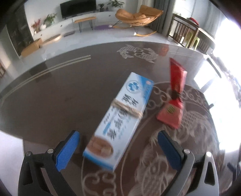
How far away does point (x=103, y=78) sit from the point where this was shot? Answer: roughly 17.4 cm
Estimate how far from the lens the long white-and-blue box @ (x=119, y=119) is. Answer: roughly 11.4 cm
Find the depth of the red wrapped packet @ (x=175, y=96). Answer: roughly 13.1 cm
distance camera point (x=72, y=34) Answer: roughly 150.2 cm
